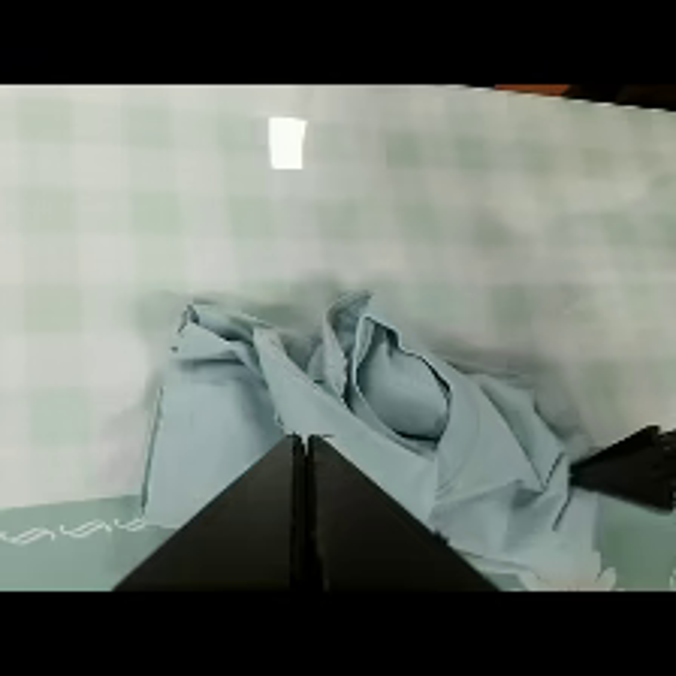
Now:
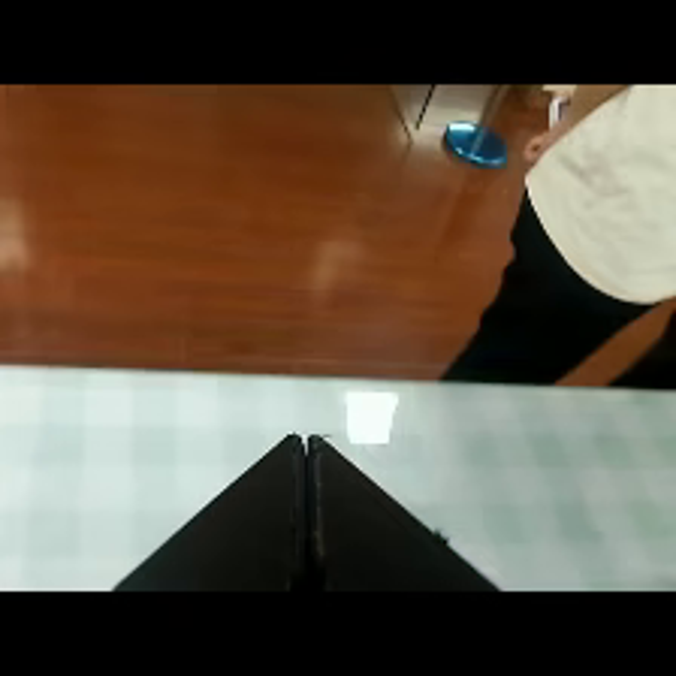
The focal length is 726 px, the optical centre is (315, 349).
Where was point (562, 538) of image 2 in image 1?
[473, 243]
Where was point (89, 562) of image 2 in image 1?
out of view
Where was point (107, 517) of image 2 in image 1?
out of view
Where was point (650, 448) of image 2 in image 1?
[571, 160]
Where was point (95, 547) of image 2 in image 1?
out of view
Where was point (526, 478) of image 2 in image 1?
[445, 182]
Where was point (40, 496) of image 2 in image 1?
out of view
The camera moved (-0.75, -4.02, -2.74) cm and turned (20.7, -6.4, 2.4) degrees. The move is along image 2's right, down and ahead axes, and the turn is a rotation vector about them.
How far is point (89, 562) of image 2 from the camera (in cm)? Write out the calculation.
Match in image 1: out of view, so can't triangulate
Estimated depth ≈ 54.4 cm
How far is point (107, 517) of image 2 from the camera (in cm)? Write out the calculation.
Match in image 1: out of view, so can't triangulate
Estimated depth ≈ 57.1 cm
